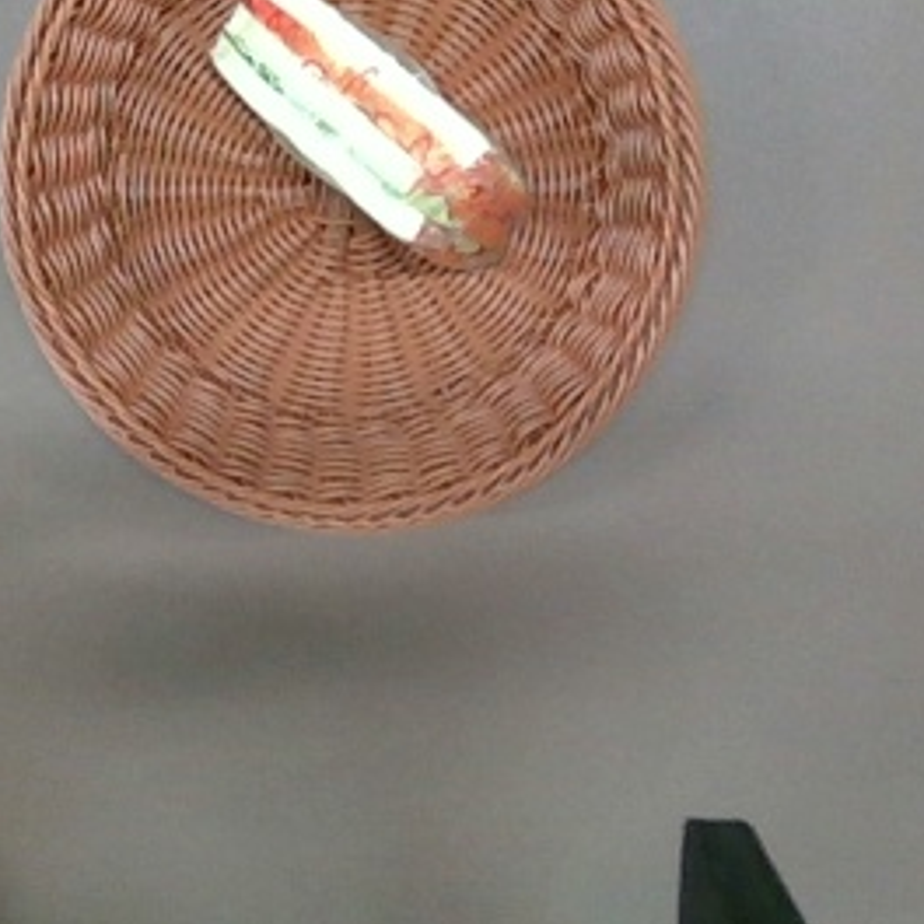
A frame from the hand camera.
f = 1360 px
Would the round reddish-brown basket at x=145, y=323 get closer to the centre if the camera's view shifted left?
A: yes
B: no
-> A
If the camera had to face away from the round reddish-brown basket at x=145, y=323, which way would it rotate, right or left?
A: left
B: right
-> B
